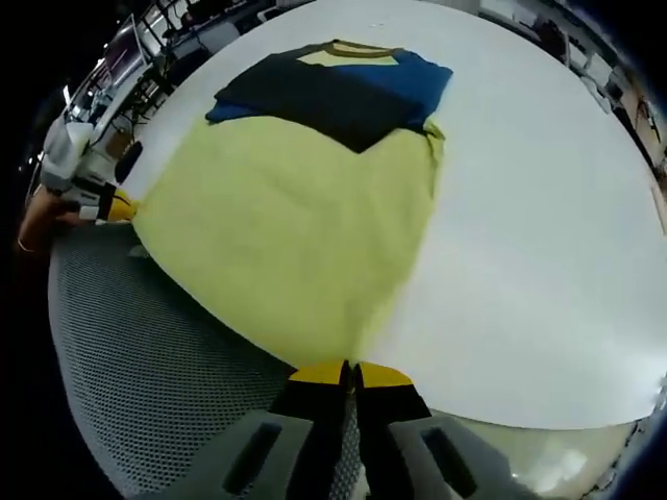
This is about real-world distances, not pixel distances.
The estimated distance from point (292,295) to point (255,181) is 11.5 centimetres.
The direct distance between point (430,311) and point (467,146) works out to 16.7 centimetres.
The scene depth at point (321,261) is 16.1 centimetres.
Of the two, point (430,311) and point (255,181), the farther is point (255,181).
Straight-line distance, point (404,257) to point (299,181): 11.1 centimetres.
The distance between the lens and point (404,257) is 16.2 centimetres.
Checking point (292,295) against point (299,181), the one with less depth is point (292,295).
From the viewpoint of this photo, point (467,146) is 17.6 centimetres away.
